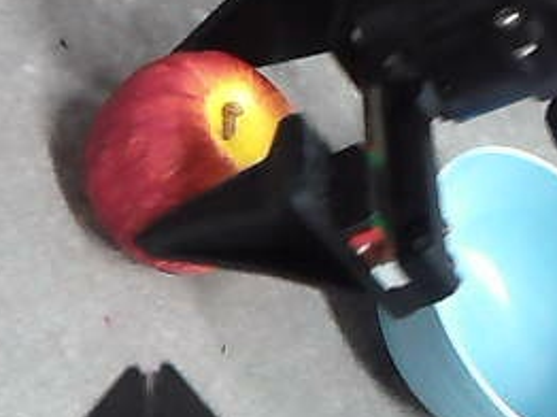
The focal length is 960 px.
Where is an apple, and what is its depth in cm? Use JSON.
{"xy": [194, 115], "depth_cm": 30.8}
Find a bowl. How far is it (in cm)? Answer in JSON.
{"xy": [545, 358], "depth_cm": 40.4}
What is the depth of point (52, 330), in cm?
32.3
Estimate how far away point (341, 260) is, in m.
0.269
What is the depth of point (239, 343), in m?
0.356
